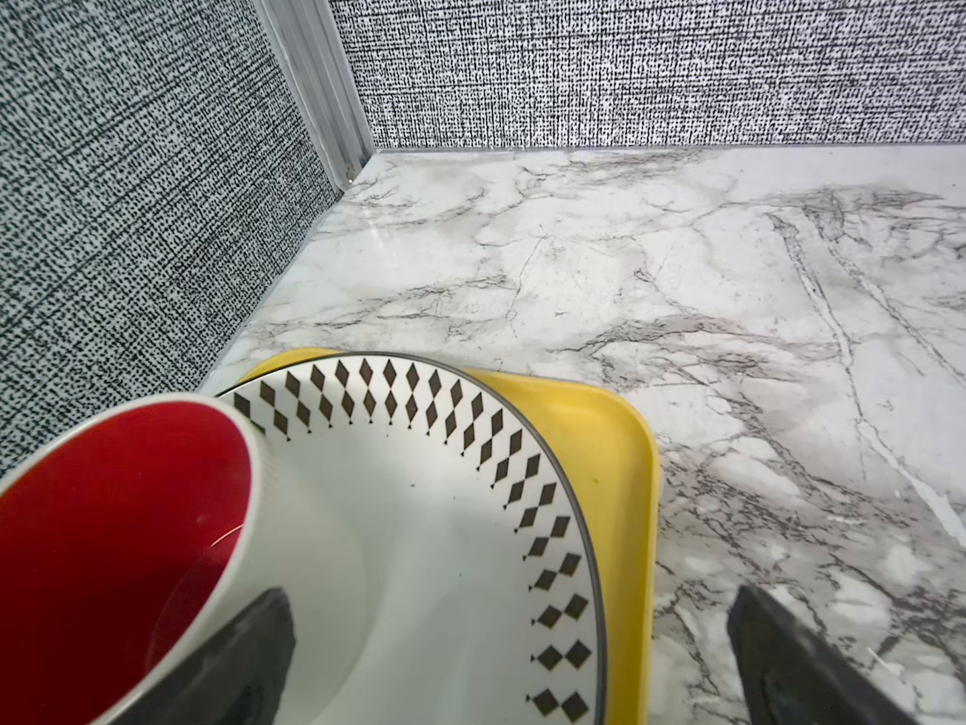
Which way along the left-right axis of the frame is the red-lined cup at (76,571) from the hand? Left
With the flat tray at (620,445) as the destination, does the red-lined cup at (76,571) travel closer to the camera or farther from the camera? Farther
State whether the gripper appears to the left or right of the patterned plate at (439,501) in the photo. Right
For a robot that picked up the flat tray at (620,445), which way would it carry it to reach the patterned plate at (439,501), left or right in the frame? Left
